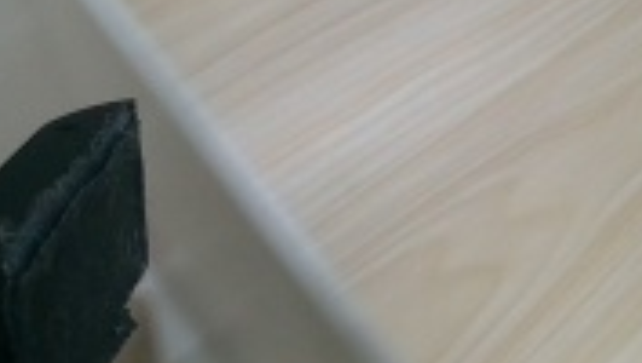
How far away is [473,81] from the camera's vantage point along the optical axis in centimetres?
32.7

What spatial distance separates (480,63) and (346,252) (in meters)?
0.104

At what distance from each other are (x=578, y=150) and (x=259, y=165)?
13.0 centimetres

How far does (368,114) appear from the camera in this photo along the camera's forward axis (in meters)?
0.315

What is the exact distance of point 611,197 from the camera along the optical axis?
0.313 metres

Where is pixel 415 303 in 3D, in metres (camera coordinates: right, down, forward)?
(0.034, 0.043, 0.287)

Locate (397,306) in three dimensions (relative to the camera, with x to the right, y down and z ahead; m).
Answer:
(0.027, 0.044, 0.286)

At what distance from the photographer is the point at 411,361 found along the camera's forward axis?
0.280m

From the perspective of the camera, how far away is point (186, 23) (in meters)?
0.323

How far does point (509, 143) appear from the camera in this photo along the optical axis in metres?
0.318

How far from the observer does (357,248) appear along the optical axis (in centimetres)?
29.3

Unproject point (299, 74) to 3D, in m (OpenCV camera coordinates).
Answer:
(-0.009, -0.044, 0.320)

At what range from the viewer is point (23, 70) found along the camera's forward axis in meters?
0.240

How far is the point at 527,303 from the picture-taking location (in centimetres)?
29.2
